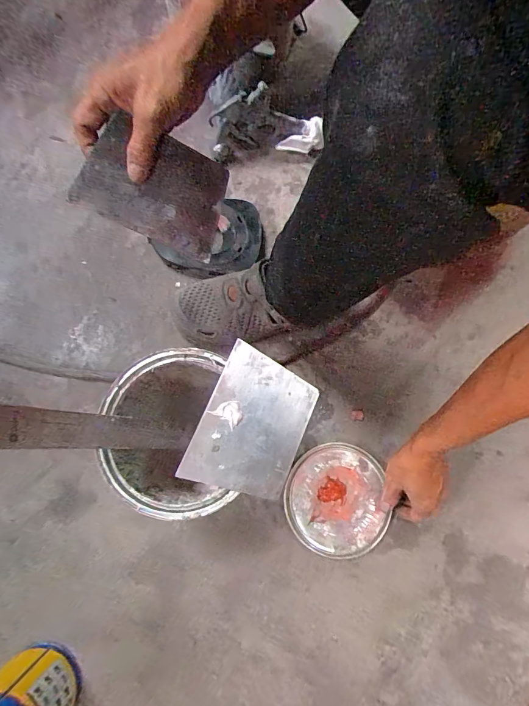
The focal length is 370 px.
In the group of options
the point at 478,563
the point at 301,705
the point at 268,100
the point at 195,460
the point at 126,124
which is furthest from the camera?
the point at 268,100

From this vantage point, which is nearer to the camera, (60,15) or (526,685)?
(526,685)

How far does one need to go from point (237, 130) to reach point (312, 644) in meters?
0.78

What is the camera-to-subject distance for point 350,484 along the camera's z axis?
0.54m

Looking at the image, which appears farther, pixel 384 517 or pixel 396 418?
pixel 396 418

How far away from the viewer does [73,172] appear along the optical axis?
66.2 centimetres

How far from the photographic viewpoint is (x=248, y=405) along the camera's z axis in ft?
1.21

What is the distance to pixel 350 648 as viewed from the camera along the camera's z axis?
1.639 ft

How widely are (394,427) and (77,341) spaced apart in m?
0.52

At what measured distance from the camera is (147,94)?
1.043 ft

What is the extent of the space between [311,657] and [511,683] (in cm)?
27.0

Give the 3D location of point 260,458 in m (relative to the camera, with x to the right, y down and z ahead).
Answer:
(-0.004, 0.104, 0.359)

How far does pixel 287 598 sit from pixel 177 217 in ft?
1.69

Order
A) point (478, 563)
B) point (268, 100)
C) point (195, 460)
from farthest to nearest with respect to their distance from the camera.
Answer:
point (268, 100) → point (478, 563) → point (195, 460)

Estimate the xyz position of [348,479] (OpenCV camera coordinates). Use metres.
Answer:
(0.125, 0.188, 0.545)

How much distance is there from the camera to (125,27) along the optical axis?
2.367 feet

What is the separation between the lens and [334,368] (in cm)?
59.5

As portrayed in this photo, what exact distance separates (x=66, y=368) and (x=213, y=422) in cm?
32.3

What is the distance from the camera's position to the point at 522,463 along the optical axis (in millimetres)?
567

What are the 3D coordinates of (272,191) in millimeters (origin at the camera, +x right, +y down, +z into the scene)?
(14, -288, 654)

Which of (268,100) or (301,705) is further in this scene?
(268,100)

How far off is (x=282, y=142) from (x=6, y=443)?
60.8 cm

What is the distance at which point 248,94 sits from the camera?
573 mm
